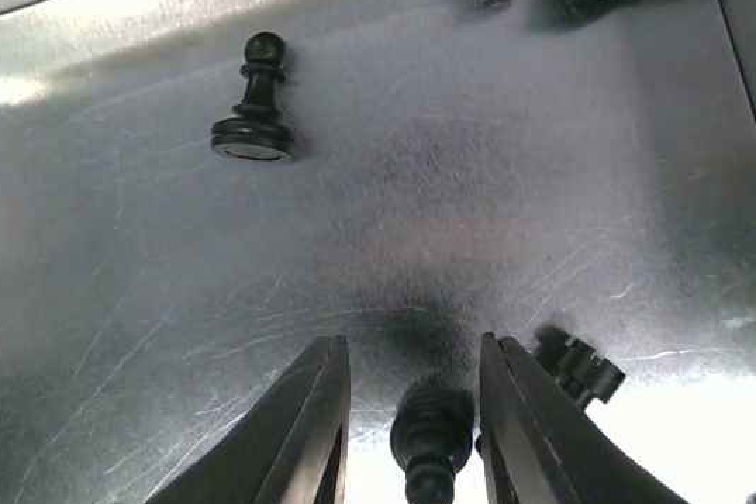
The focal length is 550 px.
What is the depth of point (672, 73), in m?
0.106
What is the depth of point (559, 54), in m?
0.108
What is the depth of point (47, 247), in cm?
11.3
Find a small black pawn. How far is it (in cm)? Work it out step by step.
Pixel: (432, 425)
Opposite edges: (392, 445), (471, 452)
Size in pixels = sqrt((471 - 392)**2 + (452 - 445)**2) = 79 px
Actual size ~ 1.5 cm
Distance from the camera = focal length * actual size / size in pixels = 550 * 1.5 / 79 = 10.4 cm
